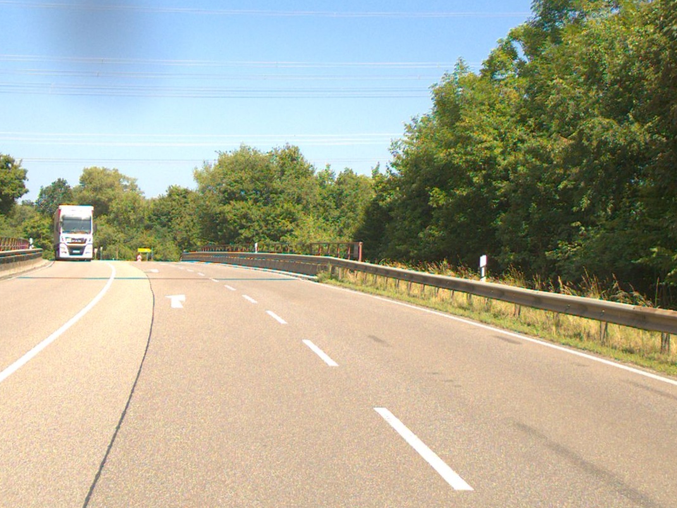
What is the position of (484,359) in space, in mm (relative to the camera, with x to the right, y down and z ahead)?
(1823, 1253, 12929)

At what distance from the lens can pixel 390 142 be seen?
41.7 m

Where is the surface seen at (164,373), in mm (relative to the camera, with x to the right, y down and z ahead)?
(-1892, 1244, 11070)

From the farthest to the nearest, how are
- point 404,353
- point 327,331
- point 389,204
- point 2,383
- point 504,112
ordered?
point 389,204
point 504,112
point 327,331
point 404,353
point 2,383

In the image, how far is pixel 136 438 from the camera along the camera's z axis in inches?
300

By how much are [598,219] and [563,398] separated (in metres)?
16.7

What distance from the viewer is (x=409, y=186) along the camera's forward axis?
1533 inches

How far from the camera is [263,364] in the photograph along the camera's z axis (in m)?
12.1

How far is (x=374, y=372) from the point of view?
11.6 metres

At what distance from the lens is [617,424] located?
28.4 ft

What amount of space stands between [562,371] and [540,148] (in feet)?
61.1

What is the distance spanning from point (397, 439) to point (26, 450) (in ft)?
8.87

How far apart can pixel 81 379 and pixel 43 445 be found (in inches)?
130

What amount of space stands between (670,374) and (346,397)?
13.7 ft

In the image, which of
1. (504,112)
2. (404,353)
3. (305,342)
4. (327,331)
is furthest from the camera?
(504,112)

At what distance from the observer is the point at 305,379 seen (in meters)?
10.9

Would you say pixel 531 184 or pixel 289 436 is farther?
pixel 531 184

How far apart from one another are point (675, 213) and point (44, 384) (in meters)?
15.6

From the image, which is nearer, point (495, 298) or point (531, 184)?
point (495, 298)

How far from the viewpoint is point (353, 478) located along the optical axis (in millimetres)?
6594

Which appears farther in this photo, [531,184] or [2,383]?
[531,184]

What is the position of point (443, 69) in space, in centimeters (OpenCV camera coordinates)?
(374, -628, 3645)

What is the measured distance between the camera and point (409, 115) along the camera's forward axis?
41152mm
